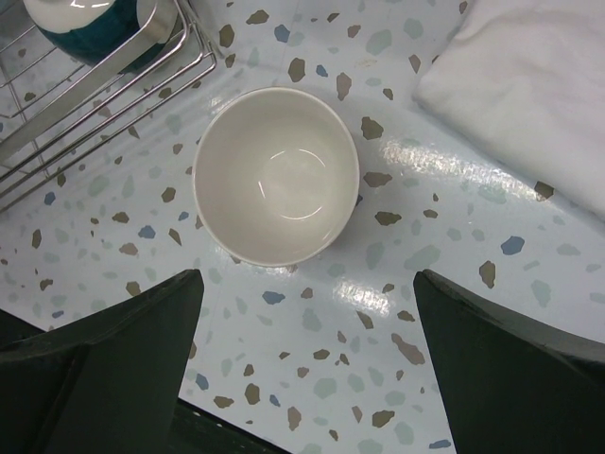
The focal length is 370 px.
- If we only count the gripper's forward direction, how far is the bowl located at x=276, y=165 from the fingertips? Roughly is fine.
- 16 cm
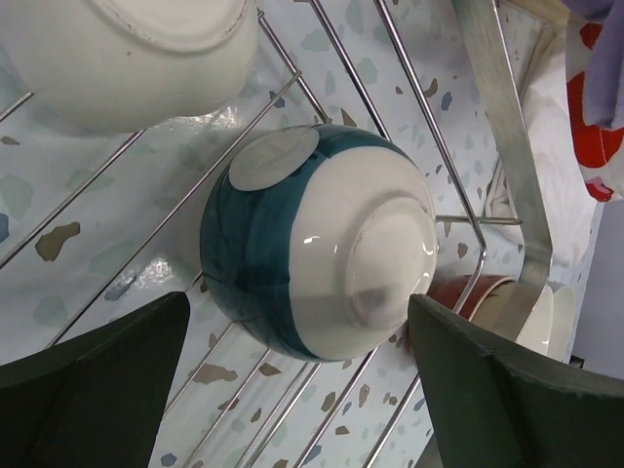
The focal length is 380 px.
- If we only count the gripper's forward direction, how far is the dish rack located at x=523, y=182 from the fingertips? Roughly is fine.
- 5 cm
